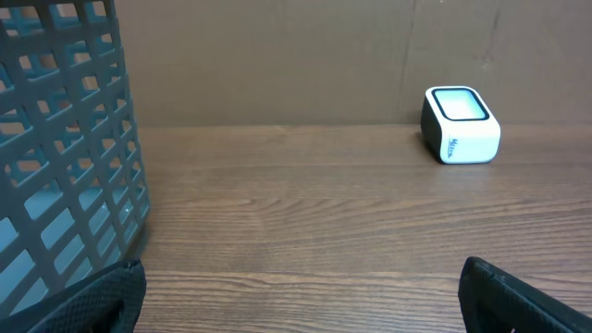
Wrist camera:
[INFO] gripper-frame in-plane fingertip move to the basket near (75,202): 14.6 centimeters to the left, 3.5 centimeters down
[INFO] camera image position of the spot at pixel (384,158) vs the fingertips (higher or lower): higher
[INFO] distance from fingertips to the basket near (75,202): 17.9 centimeters
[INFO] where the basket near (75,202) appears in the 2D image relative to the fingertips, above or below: above
